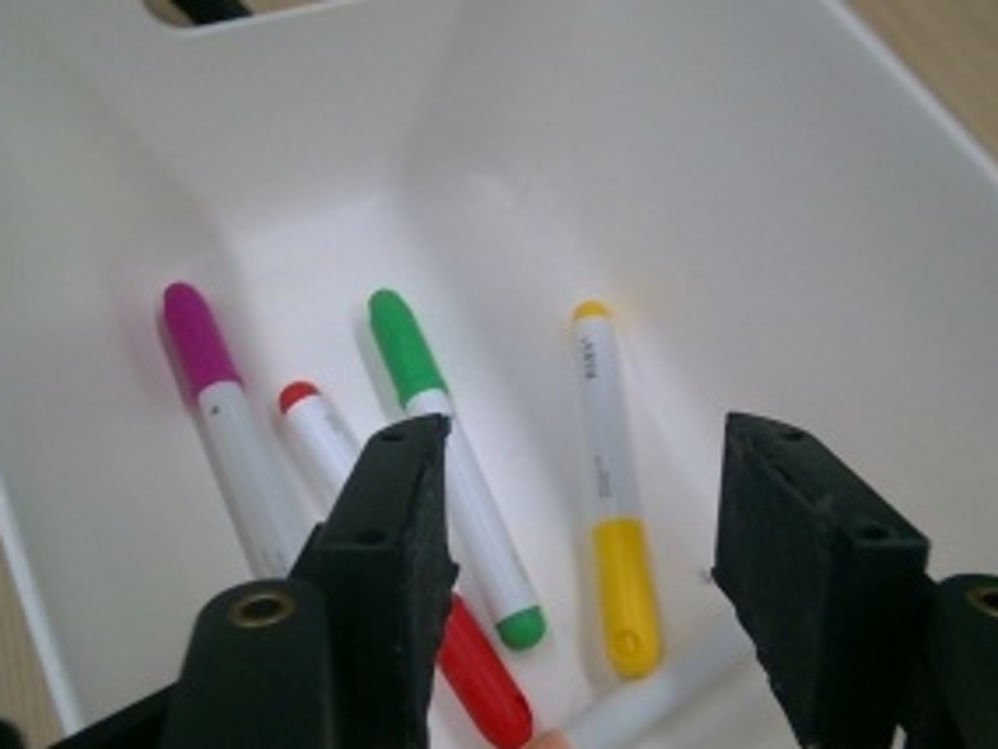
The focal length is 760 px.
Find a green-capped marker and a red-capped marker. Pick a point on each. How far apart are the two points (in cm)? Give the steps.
Green-capped marker: pixel (509, 596), depth ≈ 23.8 cm
Red-capped marker: pixel (474, 670), depth ≈ 22.7 cm
Offset across the image ≈ 2.2 cm
Depth offset = 23.8 − 22.7 = 1.1 cm
Straight-line distance = √(offset across the image² + depth offset²) = √(2.2² + 1.1²) = 2.5 cm
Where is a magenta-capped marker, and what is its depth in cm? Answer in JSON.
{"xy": [208, 369], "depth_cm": 24.9}
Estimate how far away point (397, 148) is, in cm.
29.4
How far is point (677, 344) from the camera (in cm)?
27.5
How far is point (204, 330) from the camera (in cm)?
25.6
